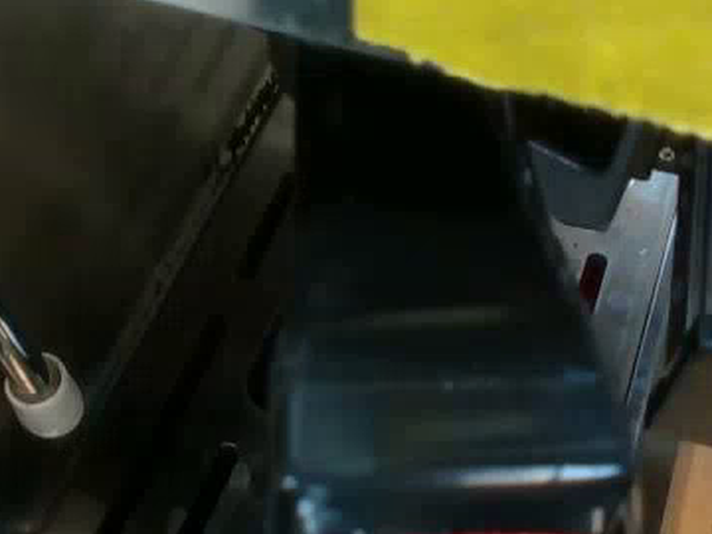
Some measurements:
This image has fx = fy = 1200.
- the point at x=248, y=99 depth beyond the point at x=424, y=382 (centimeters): 23.8
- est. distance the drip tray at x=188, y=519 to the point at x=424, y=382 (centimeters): 17.1
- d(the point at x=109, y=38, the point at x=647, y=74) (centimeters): 16.5
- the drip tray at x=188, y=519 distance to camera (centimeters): 24.1
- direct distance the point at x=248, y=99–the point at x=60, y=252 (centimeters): 10.3
